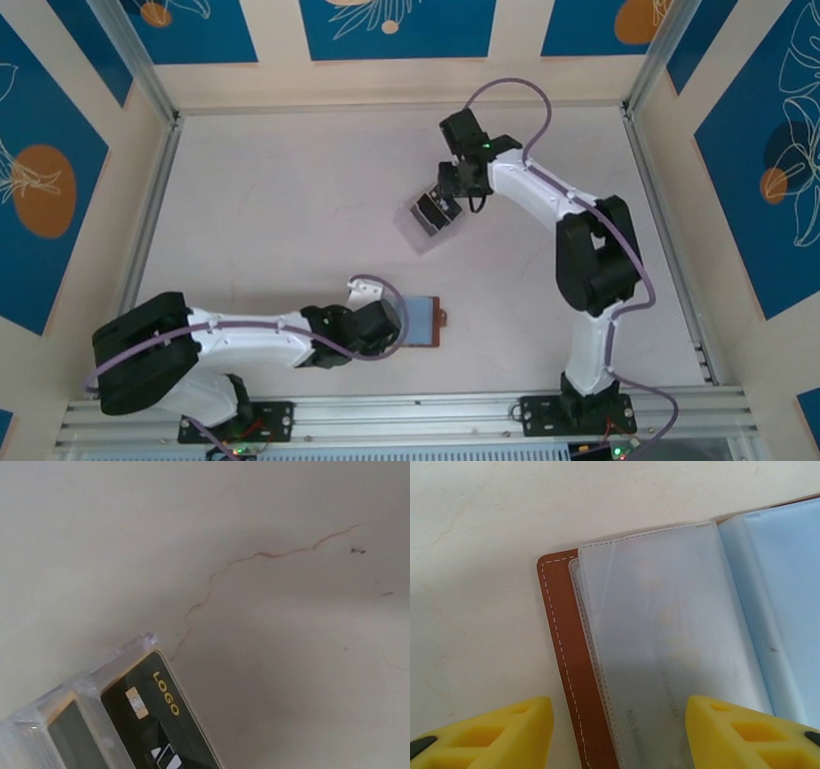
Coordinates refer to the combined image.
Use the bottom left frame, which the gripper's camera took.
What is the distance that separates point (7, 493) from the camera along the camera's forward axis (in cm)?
21.4

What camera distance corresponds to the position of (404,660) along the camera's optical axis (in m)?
0.169

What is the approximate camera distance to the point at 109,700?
0.135 m

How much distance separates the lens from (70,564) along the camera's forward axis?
8.03 inches

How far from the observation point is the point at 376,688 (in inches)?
6.69

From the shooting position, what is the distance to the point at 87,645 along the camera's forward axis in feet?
0.651

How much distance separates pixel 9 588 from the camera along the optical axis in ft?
0.686

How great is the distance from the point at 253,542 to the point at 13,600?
12.4 cm

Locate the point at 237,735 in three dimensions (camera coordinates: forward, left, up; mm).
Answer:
(180, -15, -57)

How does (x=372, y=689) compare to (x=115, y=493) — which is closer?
(x=372, y=689)

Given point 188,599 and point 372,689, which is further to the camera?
point 188,599

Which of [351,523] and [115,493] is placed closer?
[351,523]

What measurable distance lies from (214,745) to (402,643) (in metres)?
0.099

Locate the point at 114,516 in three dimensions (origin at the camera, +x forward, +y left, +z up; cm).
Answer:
(20.2, 4.4, 4.8)

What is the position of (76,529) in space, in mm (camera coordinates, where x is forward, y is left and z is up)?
(205, 63, 42)

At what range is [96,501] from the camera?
0.204 meters

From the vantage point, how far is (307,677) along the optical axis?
0.176 metres

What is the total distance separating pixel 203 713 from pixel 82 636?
0.071m

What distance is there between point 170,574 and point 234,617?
3.7 cm

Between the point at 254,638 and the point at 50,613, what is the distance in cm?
10.2
